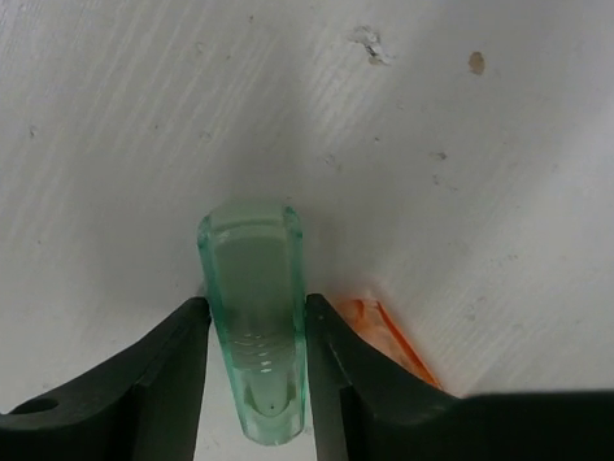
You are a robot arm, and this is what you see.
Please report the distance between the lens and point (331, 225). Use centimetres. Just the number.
14.4
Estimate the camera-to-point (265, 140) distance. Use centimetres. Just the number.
13.0
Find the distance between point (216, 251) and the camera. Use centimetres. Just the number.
13.6
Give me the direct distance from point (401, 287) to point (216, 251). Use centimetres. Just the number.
5.8
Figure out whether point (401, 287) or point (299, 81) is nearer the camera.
point (299, 81)
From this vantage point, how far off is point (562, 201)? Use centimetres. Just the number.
15.2
